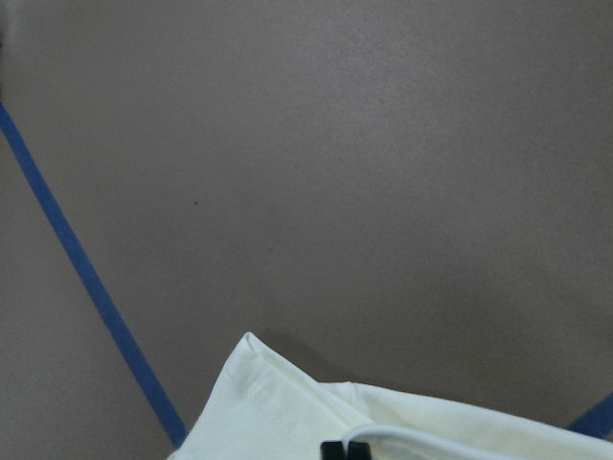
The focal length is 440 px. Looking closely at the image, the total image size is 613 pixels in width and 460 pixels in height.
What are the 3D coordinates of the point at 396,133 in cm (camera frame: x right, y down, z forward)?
(4.2, -4.6, 21.3)

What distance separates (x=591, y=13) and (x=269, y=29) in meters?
0.157

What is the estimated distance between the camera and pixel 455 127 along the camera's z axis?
0.205 m

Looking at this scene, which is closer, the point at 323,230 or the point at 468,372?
the point at 468,372

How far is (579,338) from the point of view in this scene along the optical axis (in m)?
0.174

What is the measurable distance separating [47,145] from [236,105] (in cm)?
12.9

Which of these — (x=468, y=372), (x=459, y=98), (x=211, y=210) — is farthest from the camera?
(x=211, y=210)

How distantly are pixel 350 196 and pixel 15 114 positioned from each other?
0.766 feet

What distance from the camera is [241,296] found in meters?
0.219

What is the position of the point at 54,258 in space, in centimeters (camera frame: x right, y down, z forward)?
(-14.8, 1.7, 25.7)

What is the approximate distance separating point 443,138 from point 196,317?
0.148 metres

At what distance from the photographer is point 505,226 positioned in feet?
0.624

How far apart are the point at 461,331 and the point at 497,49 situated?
0.131 metres

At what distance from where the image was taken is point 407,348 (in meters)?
0.192

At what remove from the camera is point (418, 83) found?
0.215 meters

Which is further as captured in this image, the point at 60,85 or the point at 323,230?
the point at 60,85

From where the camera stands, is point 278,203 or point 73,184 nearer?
point 278,203

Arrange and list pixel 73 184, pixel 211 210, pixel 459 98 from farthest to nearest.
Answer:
pixel 73 184 > pixel 211 210 > pixel 459 98

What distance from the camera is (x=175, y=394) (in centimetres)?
21.8

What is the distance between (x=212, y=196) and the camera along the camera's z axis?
23.5cm

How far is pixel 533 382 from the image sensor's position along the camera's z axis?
175mm

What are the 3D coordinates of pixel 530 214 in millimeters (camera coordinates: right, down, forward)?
(95, -6, 188)

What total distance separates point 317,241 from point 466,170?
7.6 centimetres
